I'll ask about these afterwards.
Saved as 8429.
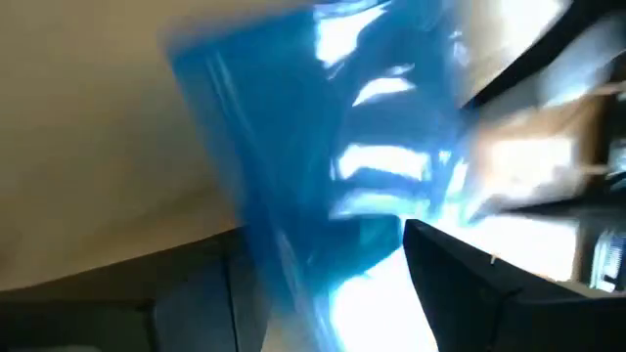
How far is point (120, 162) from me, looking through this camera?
0.081 m
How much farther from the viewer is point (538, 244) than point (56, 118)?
0.254 m
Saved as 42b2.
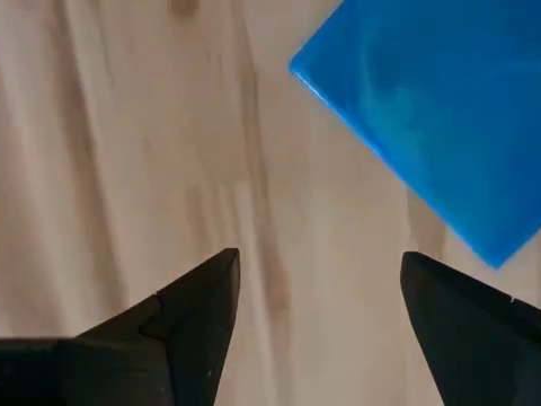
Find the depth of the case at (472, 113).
0.215 m
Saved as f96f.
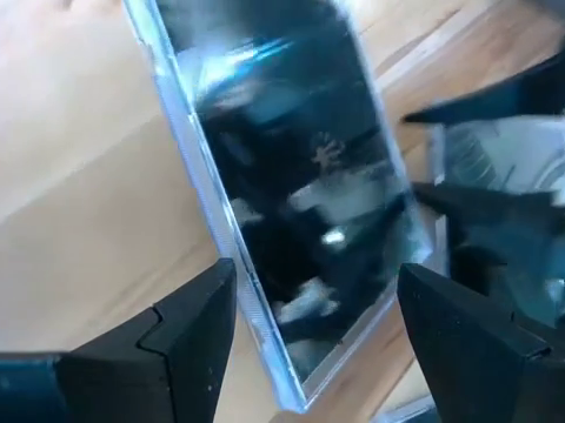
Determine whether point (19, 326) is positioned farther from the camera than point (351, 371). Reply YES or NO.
NO
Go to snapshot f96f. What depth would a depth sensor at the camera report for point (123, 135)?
0.159 m
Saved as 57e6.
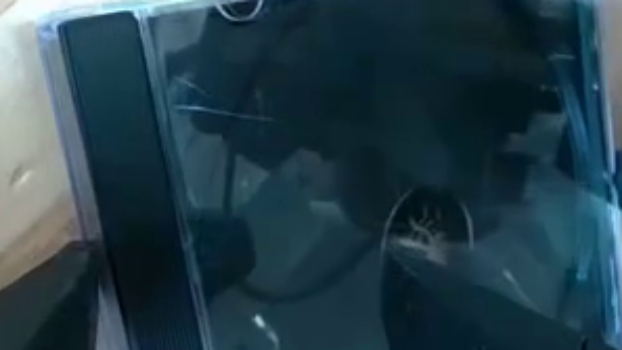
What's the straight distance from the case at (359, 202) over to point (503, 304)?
0.057 m
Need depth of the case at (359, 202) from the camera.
0.144 m
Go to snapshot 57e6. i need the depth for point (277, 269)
0.134 m
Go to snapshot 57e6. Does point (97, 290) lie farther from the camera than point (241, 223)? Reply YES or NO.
NO
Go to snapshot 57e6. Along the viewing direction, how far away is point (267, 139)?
0.130 m
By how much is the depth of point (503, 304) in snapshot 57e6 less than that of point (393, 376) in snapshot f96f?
0.121 m
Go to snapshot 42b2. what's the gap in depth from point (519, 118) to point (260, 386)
0.052 m
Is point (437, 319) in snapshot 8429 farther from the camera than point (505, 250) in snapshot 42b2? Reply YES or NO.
NO
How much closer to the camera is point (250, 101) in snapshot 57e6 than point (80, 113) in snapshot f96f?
0.026 m
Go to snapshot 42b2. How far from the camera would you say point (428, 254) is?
0.240 m
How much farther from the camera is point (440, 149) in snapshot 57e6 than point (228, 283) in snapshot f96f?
0.065 m
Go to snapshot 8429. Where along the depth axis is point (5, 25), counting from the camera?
0.064 m
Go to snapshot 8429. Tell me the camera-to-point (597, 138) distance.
0.405 m
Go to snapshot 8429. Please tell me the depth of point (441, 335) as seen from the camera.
0.082 m
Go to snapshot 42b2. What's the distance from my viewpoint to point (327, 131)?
0.226 m
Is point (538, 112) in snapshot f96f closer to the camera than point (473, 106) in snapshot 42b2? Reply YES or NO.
YES
